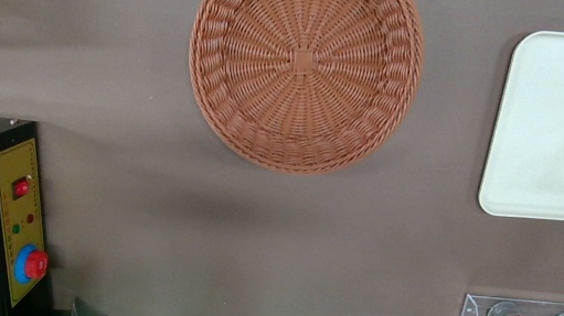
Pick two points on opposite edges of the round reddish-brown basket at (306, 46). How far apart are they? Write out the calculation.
True size ~ 28.8 cm
Opposite edges: (190, 53), (422, 53)
Size in the image = 422 - 190 = 232 px
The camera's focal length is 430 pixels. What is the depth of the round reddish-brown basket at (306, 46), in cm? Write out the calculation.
Distance from the camera = focal length * true size / size in the image = 430 * 28.8 / 232 = 53.4 cm
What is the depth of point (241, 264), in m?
0.702
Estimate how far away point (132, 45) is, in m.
0.591
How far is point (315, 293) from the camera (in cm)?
71.6
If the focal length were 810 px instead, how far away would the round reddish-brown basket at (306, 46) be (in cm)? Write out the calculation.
Distance from the camera = focal length * true size / size in the image = 810 * 28.8 / 232 = 100.6 cm
